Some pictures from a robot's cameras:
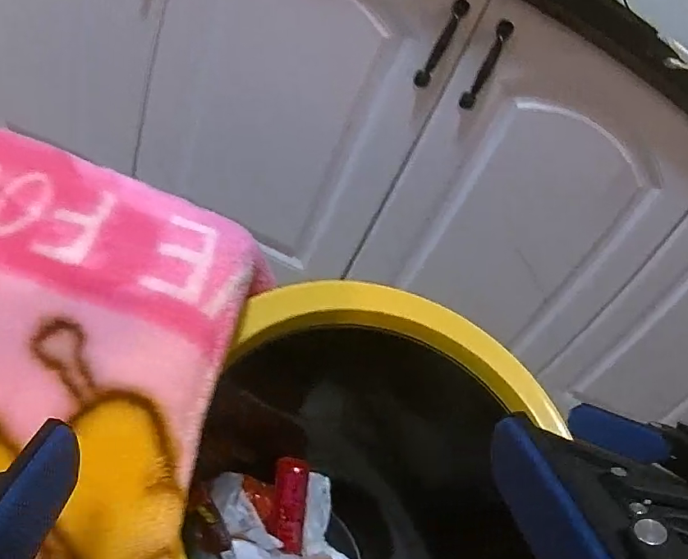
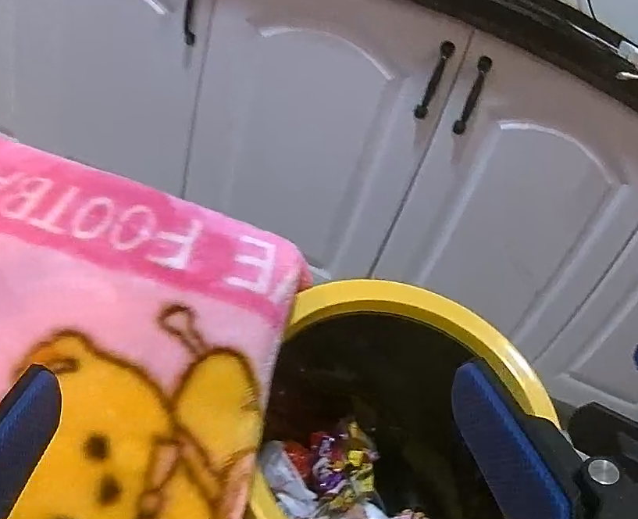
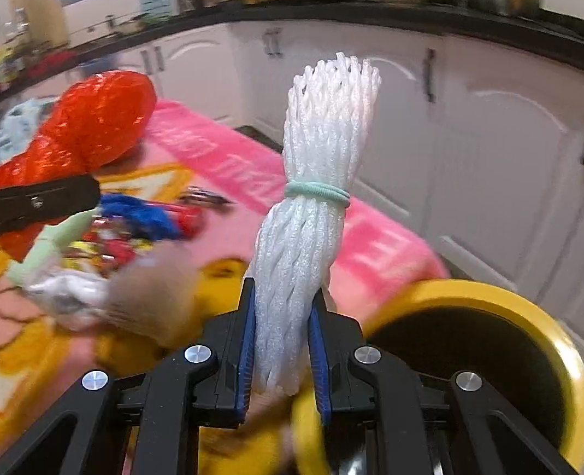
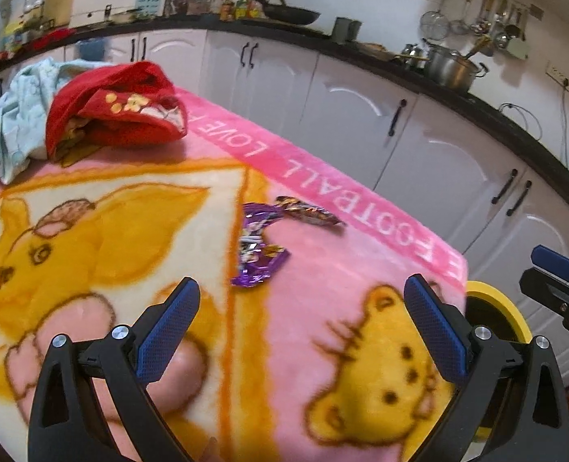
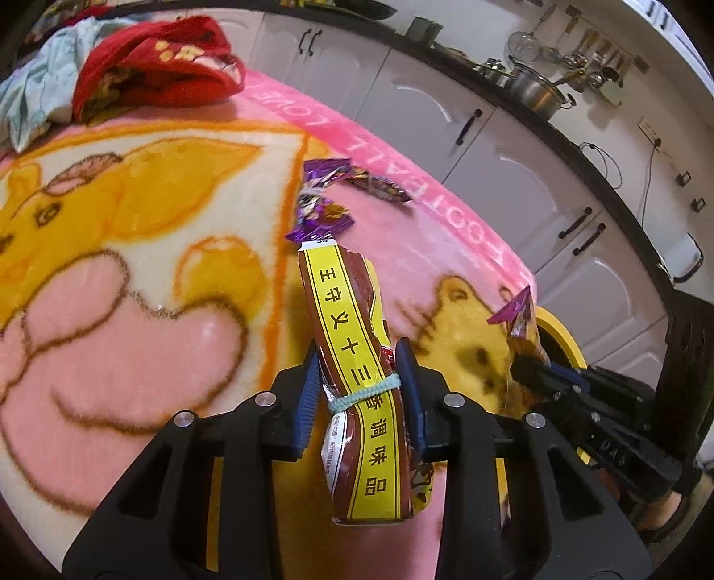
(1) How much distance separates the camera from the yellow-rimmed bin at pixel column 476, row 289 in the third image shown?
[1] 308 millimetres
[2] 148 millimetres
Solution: [1]
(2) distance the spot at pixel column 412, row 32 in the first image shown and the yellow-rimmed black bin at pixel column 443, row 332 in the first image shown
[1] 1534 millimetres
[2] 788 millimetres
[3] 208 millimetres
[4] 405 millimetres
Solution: [4]
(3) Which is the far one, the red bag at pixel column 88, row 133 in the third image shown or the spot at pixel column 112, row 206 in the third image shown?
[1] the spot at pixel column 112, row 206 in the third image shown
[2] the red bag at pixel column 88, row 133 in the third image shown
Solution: [1]
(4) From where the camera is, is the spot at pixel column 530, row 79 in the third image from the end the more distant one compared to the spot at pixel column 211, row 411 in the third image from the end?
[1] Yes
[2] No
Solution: [1]
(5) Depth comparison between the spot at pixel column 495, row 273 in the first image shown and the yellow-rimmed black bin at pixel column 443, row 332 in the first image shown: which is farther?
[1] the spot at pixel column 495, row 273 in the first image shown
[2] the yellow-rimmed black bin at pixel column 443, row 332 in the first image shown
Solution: [1]
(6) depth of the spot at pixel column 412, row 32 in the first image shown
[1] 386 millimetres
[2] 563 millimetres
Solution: [2]
